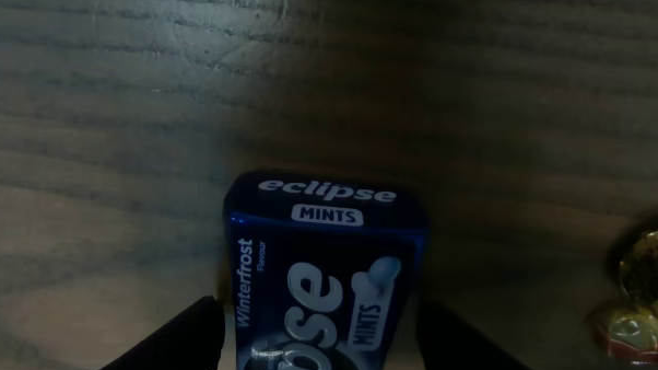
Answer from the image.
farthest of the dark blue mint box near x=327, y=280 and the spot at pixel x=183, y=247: The spot at pixel x=183, y=247
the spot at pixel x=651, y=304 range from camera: 3 inches
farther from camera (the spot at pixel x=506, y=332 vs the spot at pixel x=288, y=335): The spot at pixel x=506, y=332
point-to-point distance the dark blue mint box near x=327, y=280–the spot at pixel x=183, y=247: 2 inches
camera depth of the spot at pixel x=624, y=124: 3 inches
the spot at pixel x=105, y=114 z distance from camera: 3 inches
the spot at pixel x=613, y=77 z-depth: 3 inches
